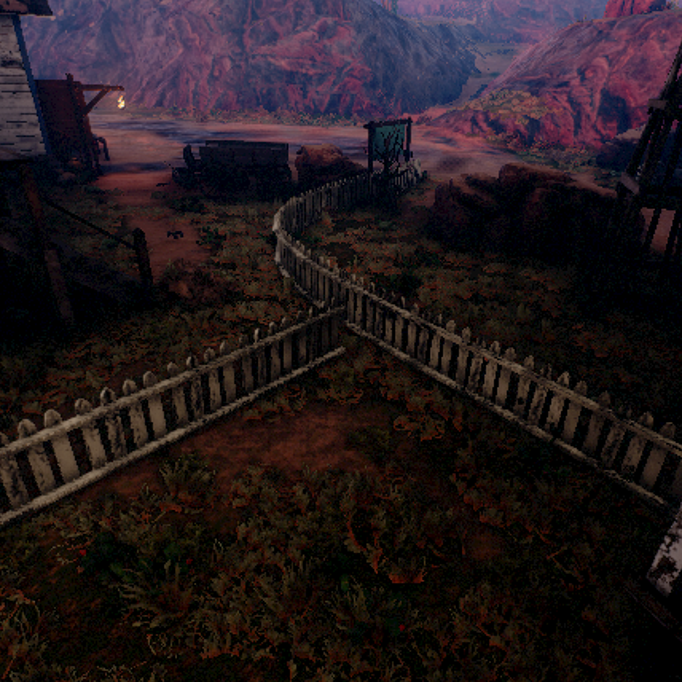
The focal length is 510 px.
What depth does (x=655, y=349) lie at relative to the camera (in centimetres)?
864

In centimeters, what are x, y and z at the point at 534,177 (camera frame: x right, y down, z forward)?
(488, -409, 1256)

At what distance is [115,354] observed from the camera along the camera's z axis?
8.23 metres

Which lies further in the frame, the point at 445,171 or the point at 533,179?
the point at 445,171

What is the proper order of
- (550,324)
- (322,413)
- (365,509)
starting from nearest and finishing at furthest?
(365,509)
(322,413)
(550,324)

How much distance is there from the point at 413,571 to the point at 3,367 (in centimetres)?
671

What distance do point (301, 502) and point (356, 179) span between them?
45.5ft

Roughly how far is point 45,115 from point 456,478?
63.9 feet

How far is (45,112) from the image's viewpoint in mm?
18515

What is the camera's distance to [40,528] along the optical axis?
17.0ft

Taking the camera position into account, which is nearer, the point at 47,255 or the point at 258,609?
the point at 258,609

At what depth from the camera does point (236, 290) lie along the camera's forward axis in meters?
9.87

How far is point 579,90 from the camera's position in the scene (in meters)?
33.3

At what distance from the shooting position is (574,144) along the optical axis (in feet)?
103

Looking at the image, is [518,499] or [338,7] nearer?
[518,499]

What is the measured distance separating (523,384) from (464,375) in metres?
0.98

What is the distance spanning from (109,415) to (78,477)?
73cm

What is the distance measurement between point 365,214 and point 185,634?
13216 mm

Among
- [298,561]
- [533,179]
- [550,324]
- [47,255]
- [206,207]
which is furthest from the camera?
[206,207]

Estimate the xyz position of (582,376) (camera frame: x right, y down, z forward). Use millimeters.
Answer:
(3952, 589, 8035)

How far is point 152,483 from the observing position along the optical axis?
18.9 feet

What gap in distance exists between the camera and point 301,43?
42.9 m

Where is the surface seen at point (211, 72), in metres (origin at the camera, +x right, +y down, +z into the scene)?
(-10.30, -21.57, 42.49)
